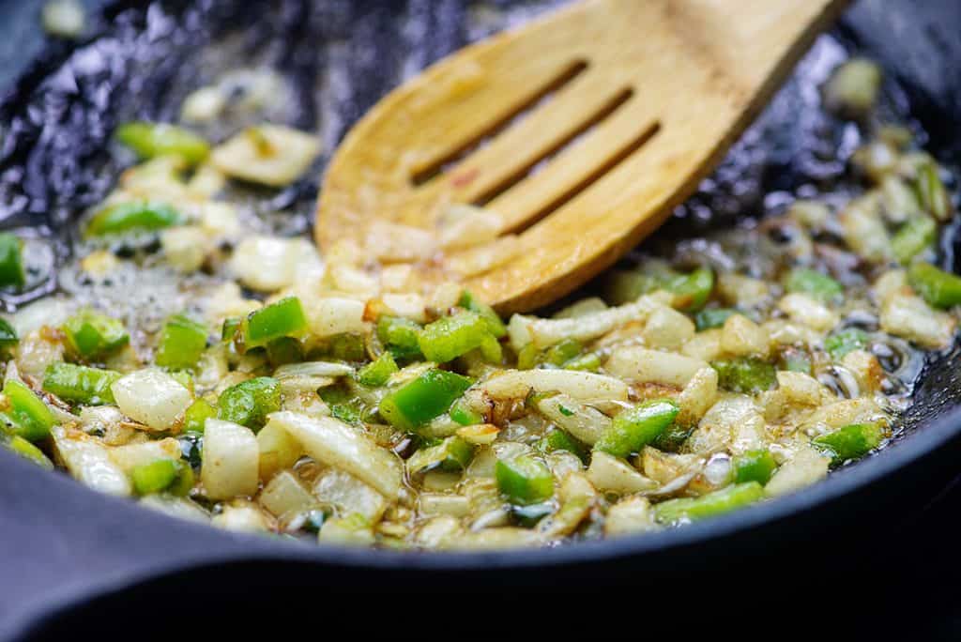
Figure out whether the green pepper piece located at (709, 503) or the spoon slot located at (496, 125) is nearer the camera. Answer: green pepper piece
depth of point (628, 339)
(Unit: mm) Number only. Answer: 312
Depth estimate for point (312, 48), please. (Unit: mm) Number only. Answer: 397
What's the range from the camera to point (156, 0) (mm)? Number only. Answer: 397
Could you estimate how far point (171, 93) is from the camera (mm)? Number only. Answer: 382
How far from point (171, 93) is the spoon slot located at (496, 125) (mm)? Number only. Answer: 84
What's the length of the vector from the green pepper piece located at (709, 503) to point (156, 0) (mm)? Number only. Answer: 212
